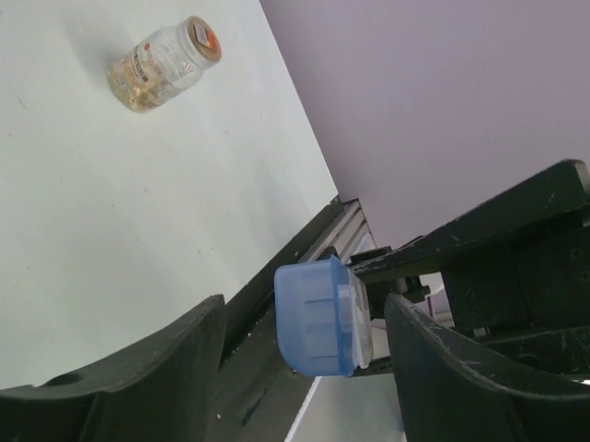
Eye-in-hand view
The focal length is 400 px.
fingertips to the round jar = 27 cm
